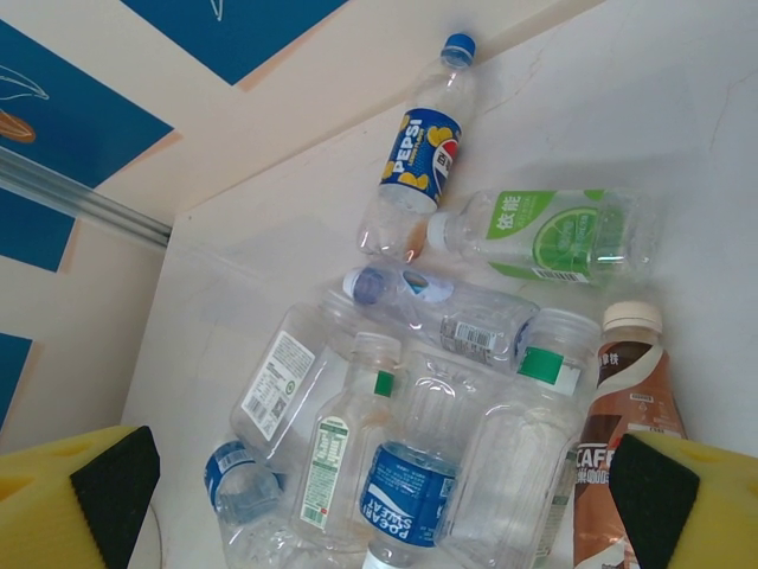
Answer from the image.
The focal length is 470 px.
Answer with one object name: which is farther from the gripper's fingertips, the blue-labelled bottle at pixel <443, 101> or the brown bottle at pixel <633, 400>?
blue-labelled bottle
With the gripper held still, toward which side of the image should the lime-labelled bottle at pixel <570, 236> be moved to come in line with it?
left
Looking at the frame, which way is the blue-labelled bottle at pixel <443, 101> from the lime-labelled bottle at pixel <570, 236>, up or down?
up
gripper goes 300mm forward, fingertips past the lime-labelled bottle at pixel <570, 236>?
yes
